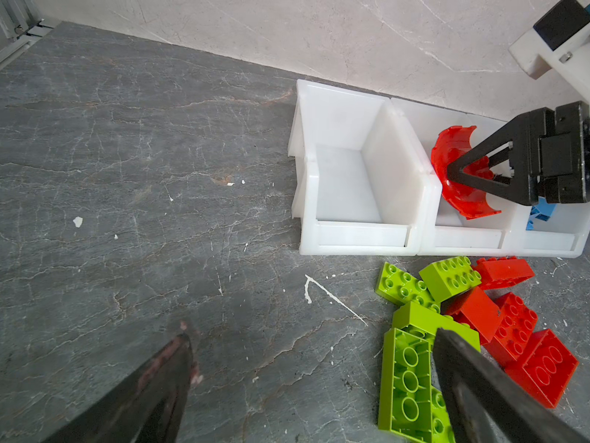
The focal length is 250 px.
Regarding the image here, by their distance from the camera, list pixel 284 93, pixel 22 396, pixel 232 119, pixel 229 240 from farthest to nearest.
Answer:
pixel 284 93 > pixel 232 119 > pixel 229 240 > pixel 22 396

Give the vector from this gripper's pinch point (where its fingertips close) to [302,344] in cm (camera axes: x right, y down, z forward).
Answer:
(-0.1, 4.7, 11.4)

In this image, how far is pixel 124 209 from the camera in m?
0.248

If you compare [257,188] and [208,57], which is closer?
[257,188]

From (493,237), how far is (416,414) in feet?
0.655

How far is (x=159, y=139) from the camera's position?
30.3cm

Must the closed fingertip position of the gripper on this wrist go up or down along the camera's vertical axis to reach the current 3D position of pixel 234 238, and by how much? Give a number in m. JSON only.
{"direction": "up", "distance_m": 0.032}

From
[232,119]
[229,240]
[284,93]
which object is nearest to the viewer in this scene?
[229,240]

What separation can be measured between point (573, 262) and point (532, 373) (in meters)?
0.231

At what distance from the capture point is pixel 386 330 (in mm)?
227

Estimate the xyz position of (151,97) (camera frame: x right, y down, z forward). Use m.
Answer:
(-0.187, -0.154, 0.340)

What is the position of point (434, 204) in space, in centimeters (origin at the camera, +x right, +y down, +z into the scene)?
(13.8, -1.6, 23.5)

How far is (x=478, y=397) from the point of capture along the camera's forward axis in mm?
72

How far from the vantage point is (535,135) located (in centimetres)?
17.3

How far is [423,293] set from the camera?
243mm

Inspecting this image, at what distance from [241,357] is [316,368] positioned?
5.9 cm

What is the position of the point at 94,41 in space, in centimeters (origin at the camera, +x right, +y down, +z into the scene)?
(-29.5, -25.0, 38.5)

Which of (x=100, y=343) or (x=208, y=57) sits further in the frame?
(x=208, y=57)

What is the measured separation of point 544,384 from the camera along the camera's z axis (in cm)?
19.9

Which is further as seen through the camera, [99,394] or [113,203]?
[113,203]

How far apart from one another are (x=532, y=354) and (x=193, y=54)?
0.577 metres

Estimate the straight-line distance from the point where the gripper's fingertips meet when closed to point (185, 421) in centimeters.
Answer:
13.2

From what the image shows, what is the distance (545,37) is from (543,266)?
26.6 cm

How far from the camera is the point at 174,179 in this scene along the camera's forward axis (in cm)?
27.6

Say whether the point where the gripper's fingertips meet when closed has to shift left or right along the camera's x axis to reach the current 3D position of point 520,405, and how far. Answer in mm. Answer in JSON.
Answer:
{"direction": "right", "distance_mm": 47}

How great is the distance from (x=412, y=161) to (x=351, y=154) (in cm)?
11.5

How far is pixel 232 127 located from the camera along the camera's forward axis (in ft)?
1.108
